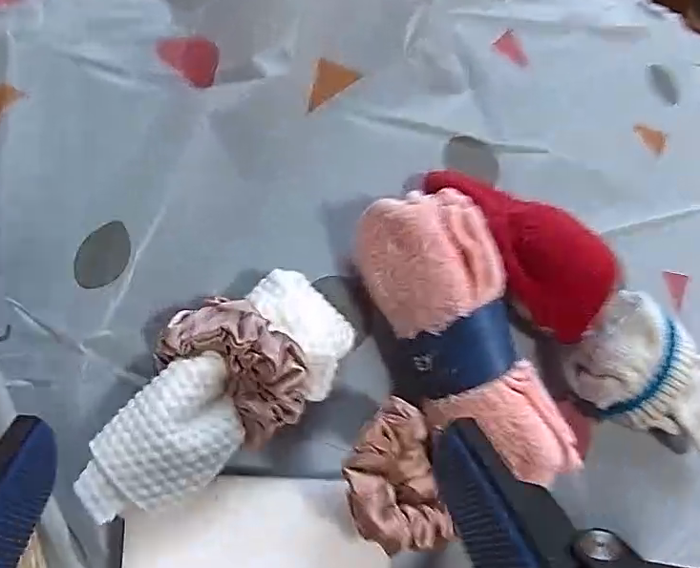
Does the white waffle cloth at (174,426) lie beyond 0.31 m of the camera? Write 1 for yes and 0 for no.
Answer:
0
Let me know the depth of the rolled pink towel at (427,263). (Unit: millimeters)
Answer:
213
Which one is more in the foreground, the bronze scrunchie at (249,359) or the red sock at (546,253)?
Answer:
bronze scrunchie
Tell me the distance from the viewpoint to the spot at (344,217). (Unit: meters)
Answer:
0.250
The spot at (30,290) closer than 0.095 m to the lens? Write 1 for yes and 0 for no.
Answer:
0
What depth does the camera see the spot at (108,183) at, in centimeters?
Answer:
21.3
